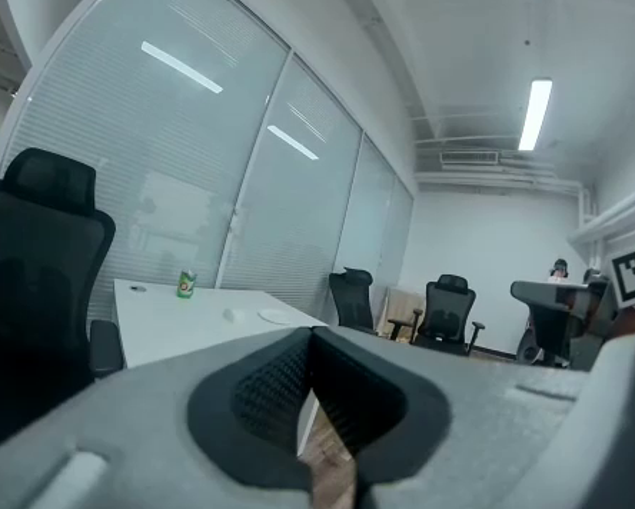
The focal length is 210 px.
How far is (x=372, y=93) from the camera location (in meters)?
1.961

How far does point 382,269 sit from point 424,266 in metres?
1.170

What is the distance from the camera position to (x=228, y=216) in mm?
1095

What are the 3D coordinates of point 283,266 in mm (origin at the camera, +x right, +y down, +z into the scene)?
(-234, 87, 1503)

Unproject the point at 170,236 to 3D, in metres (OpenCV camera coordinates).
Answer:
(-0.682, -0.068, 0.888)

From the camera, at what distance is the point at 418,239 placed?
147.56 inches

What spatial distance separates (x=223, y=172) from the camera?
1015 mm

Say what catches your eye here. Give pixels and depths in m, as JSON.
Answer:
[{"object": "plate", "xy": [272, 318], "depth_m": 0.896}, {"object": "bun", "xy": [232, 315], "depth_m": 0.764}]

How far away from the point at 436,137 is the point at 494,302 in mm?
2934

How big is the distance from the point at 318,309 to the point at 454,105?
3.286 metres

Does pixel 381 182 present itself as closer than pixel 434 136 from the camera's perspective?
Yes

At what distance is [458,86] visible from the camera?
1.997 m

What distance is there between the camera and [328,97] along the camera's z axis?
4.852 feet

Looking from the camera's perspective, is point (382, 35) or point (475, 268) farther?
point (475, 268)

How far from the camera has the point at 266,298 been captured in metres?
1.201

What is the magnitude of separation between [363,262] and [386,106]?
1995 millimetres

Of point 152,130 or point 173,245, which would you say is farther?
point 173,245

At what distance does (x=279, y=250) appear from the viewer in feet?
4.720
